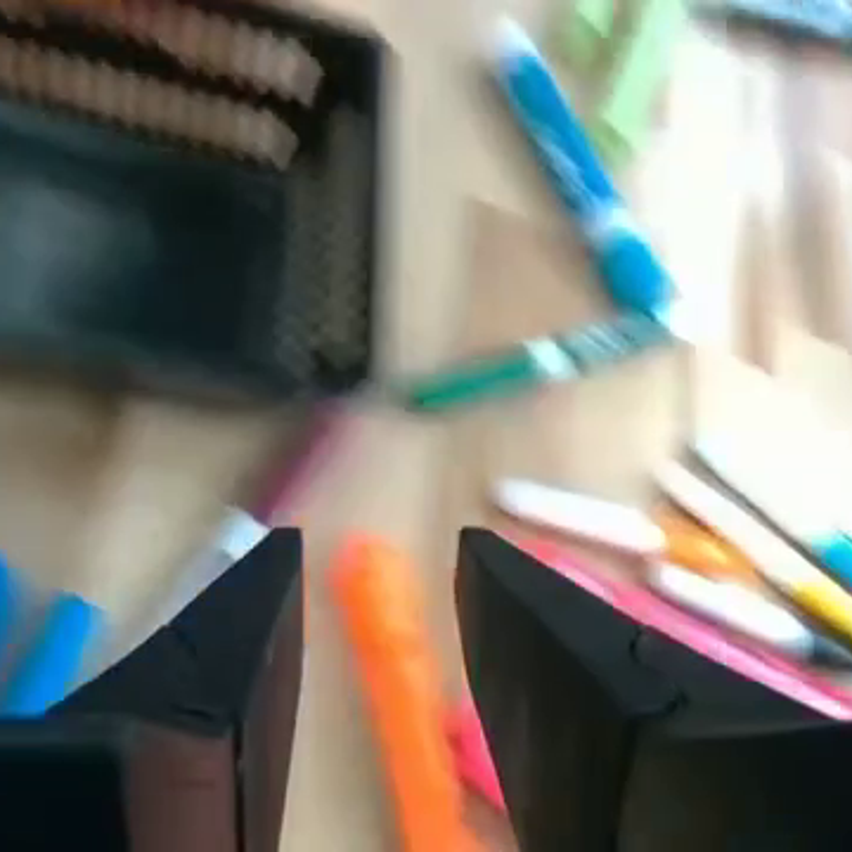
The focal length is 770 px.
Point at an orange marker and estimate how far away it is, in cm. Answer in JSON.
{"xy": [375, 588], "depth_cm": 19.4}
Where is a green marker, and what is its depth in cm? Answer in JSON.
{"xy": [564, 356], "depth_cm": 24.9}
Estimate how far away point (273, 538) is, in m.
0.102
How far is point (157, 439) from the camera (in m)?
0.205
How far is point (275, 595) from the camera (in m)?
0.082
